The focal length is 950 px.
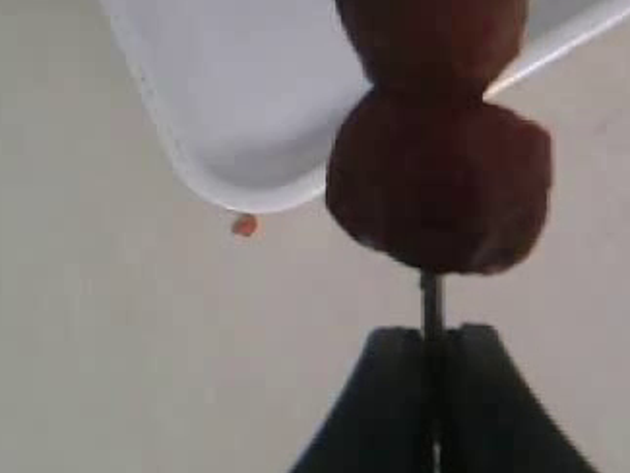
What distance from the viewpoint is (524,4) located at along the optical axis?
99 millimetres

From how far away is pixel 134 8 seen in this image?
11.03 inches

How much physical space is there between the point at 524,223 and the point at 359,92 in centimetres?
16.0

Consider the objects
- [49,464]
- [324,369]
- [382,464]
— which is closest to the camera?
[382,464]

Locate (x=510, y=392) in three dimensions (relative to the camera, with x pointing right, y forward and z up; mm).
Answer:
(20, 98, -16)

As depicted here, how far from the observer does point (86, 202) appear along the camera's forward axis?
0.282 metres

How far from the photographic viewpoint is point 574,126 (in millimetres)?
235

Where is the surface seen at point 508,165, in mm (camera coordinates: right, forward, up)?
(20, 97, 7)

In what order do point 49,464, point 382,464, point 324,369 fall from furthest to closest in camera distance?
point 49,464
point 324,369
point 382,464

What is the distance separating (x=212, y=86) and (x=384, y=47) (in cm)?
17.8

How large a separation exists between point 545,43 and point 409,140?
0.148m

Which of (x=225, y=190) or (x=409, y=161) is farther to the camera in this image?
(x=225, y=190)

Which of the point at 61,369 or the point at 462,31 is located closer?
the point at 462,31

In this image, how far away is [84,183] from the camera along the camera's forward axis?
0.283 meters

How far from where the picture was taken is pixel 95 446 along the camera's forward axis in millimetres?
273

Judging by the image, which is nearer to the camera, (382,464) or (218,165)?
(382,464)

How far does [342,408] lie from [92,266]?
7.63 inches

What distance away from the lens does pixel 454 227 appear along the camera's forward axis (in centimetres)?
9.6

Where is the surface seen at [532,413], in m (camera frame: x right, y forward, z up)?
(0.021, 0.094, -0.017)

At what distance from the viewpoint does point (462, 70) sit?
96 mm

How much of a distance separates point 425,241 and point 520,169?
0.49 inches

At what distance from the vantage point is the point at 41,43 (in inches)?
11.57

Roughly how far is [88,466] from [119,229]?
0.207 feet
